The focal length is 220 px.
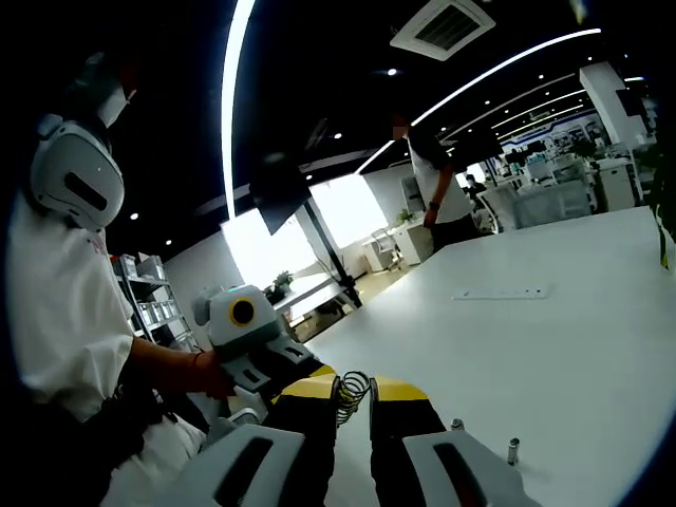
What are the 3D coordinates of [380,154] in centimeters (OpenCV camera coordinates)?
(83.2, -294.3, 510.8)

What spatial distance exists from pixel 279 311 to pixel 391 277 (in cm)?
252.0

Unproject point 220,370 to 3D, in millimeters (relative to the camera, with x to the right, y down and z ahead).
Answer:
(-144, 112, 206)

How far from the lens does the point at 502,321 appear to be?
1.298ft

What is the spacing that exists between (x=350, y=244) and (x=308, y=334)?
2.610 meters

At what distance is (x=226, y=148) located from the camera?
6.362 ft

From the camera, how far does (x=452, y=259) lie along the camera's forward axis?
96.7 cm

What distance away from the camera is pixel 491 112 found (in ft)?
12.149

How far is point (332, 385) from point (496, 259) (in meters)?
0.835

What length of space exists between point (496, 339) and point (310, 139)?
411.9cm

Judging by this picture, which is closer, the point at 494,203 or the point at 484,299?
the point at 484,299

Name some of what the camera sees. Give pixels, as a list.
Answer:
- person [439,185]
- spring [354,386]

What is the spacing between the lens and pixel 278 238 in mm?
4371

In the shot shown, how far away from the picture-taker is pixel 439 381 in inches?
13.60

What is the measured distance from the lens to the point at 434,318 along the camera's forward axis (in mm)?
574

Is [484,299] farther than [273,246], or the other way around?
[273,246]

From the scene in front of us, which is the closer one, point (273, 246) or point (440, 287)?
point (440, 287)

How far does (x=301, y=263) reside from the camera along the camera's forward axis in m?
4.537
